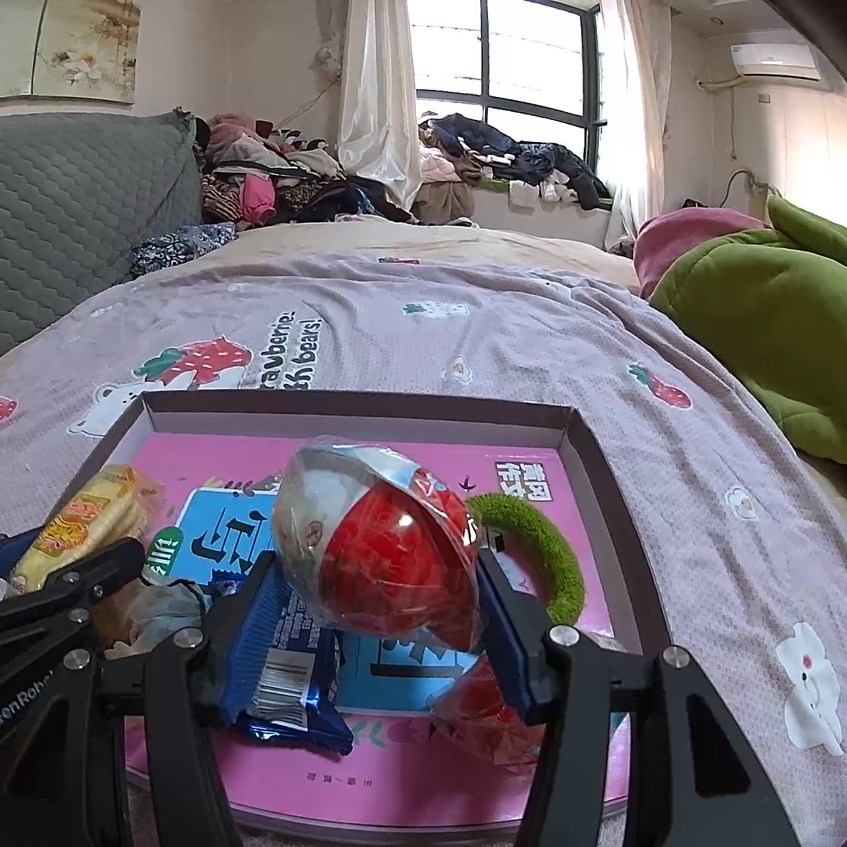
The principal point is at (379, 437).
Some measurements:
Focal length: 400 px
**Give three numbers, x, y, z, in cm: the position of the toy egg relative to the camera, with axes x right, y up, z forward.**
(0.0, -2.0, 9.1)

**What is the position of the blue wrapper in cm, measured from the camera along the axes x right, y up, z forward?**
(-2.8, -8.4, 11.2)

